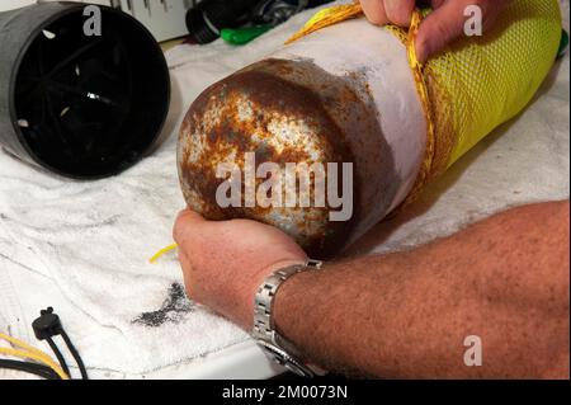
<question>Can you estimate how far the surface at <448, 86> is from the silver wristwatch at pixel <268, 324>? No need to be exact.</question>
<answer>0.28 m</answer>
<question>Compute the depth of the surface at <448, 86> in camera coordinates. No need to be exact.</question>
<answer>0.84 m</answer>
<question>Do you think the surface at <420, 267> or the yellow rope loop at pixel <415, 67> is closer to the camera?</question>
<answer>The surface at <420, 267></answer>
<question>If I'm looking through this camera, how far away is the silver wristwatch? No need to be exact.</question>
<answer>0.71 m</answer>
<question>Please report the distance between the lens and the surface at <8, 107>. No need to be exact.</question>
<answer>0.86 m</answer>
